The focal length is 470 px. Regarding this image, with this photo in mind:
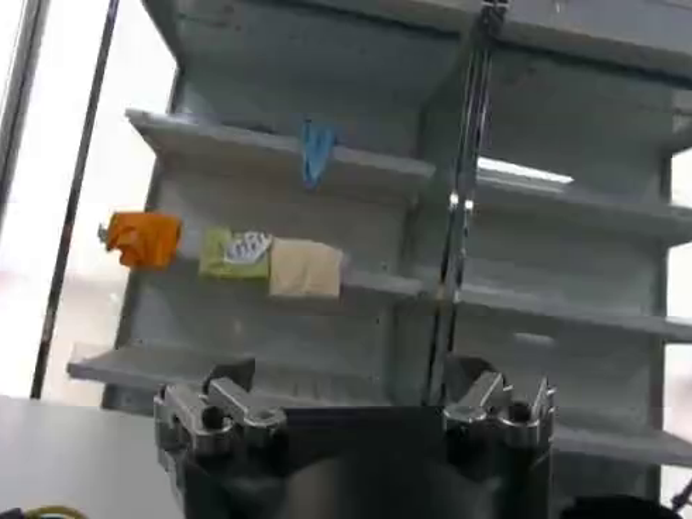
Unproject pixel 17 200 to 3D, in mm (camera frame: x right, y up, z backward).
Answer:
(-1305, 232, -1823)

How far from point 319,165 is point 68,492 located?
1003 millimetres

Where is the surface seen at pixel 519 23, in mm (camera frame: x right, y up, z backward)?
(431, 586, -1171)

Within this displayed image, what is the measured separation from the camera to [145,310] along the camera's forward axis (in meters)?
1.581

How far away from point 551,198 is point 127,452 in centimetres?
125.0

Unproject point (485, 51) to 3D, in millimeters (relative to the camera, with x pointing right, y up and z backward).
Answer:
(358, 534, -1210)

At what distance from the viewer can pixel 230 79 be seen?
5.548ft

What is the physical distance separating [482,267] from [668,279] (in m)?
0.678

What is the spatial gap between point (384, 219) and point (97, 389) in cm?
110.8

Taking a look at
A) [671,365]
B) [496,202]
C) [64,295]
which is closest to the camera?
[64,295]

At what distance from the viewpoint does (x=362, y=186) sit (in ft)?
4.921

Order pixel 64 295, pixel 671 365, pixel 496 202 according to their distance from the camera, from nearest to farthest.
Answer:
pixel 64 295 < pixel 496 202 < pixel 671 365

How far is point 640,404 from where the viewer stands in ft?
5.218

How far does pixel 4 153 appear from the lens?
5.998 ft

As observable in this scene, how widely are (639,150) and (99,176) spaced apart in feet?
5.209

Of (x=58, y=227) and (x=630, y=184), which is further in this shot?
(x=58, y=227)

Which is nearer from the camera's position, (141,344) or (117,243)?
(117,243)

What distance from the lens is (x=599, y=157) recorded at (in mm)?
1456

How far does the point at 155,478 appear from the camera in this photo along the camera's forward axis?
0.499 meters

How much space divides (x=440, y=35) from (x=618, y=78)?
0.509 meters

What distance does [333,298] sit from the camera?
49.55 inches

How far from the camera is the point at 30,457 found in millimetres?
496
